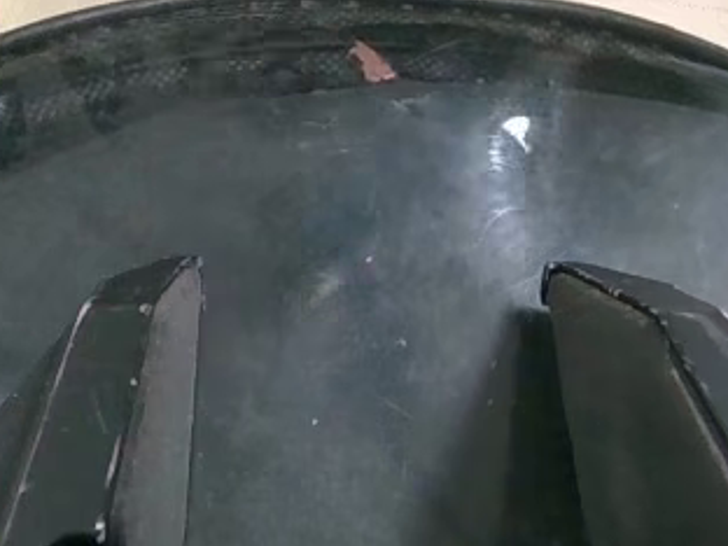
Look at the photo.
- How far into the scene is point [477, 222], counting from the camera? No need to be exact. Tell me briefly.
- From where the picture was taken, point [477, 222] is about 12 cm away.
- Where along the depth axis is point [407, 162], counting from the camera? No need to be exact. Tell me briefly.
- Looking through the camera, point [407, 162] is about 12 cm away.
- Distance of point [260, 374] from the lens? No need to be exact. Tell me briefly.
- From the lens, point [260, 374] is about 11 cm away.
